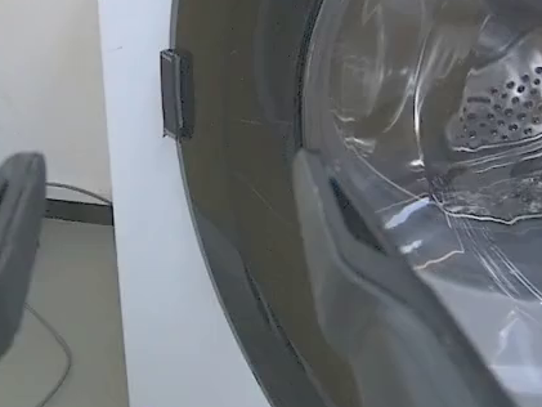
Compare the depth of the surface at x=65, y=389 and the surface at x=152, y=169. Which is farther? Return JSON.
Answer: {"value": "surface at x=65, y=389"}
camera to the surface at x=48, y=362 distance pls
Use cm. Return JSON.
Answer: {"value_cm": 87.2}
Are the camera and the surface at x=197, y=359 separated by more than 40 cm? Return JSON.
Answer: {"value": true}
How far is the surface at x=12, y=48 from me, looking through this camera? Use cm. Return JSON.
Answer: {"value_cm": 103.8}
